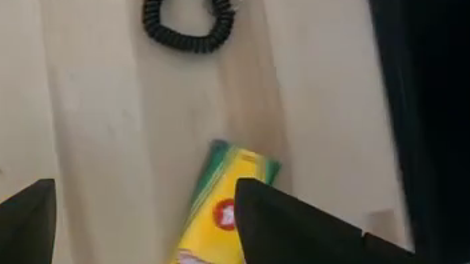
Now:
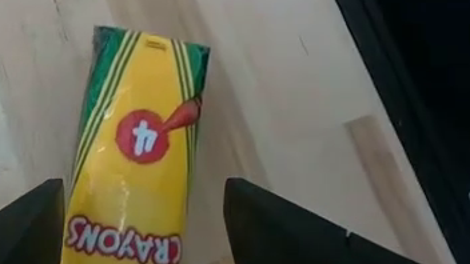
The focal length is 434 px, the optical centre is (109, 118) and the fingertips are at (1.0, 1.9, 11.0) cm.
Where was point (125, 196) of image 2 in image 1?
[211, 246]
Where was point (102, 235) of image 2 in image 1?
[195, 263]
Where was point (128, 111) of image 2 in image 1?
[223, 198]
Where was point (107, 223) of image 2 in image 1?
[200, 257]
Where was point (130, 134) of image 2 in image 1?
[221, 211]
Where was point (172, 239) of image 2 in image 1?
out of view
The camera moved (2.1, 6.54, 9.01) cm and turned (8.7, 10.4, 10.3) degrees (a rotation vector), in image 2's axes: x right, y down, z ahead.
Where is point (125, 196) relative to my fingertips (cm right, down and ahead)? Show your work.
In image 1: (211, 246)
Lens distortion: small
Corrected for the turn = (211, 246) rotated by (-8.7, -10.4, -10.3) degrees = (162, 302)
Shift in y = 302 - 196 = 106 px
Pixels from centre = 302 - 118 = 184 px
Depth = (focal length * move down - pixels from centre * move ahead) / shift = (434 * 6.54 - 184 * 9.01) / 106 = (2838.36 - 1657.84) / 106 = 1180.52 / 106 = 11.1 cm
Right of the camera = (x - centre x) * depth / focal length = (125 - 109) * 11.1 / 434 = 0.4 cm
Down from the camera = (y - centre y) * depth / focal length = (196 - 118) * 11.1 / 434 = 2.0 cm
Offset = (right, down, depth) - fingertips = (0.4, 2.0, 11.1) - (1.0, 1.9, 11.0) = (-0.6, 0.1, 0.1) cm
If I closed now, would that point be between the fingertips? yes
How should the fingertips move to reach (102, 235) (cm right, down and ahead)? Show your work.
In image 1: (195, 263)
Lens distortion: small
Corrected for the turn = (195, 263) rotated by (-8.7, -10.4, -10.3) degrees = (150, 324)
Shift in y = 324 - 235 = 89 px
Pixels from centre = 324 - 118 = 206 px
Depth = (focal length * move down - pixels from centre * move ahead) / shift = (434 * 6.54 - 206 * 9.01) / 89 = (2838.36 - 1856.06) / 89 = 982.3 / 89 = 11.0 cm
Right of the camera = (x - centre x) * depth / focal length = (102 - 109) * 11.0 / 434 = -0.2 cm
Down from the camera = (y - centre y) * depth / focal length = (235 - 118) * 11.0 / 434 = 3.0 cm
Offset = (right, down, depth) - fingertips = (-0.2, 3.0, 11.0) - (1.0, 1.9, 11.0) = (-1.2, 1.1, 0.0) cm
If I closed now, would that point be between the fingertips? maybe
